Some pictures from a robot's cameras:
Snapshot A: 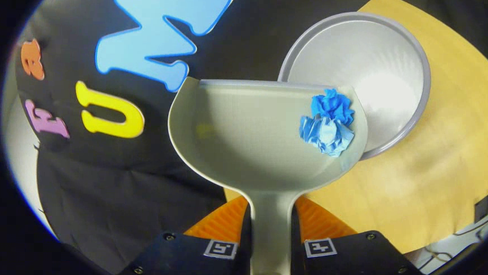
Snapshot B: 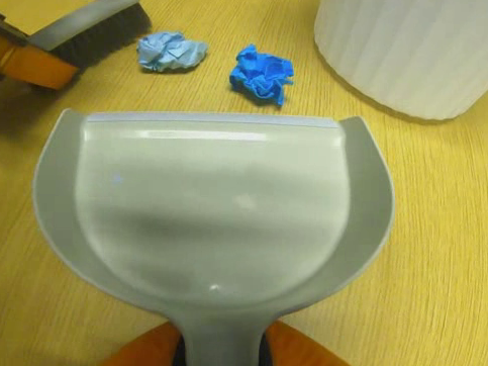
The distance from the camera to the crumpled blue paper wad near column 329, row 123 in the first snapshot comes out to 156 mm.
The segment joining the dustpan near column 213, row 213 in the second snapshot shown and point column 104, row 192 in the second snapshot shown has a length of 62 mm.
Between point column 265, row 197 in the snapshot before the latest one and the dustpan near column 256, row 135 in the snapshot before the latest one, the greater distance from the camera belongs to the dustpan near column 256, row 135 in the snapshot before the latest one.
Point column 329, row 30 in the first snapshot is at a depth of 240 mm.
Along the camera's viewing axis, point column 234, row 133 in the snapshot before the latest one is 173 mm out.
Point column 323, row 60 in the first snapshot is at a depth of 268 mm.
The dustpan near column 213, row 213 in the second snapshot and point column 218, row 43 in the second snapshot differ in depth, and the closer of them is the dustpan near column 213, row 213 in the second snapshot.
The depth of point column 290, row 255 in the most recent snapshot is 169 mm.
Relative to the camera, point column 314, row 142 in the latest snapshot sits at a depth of 202 mm.
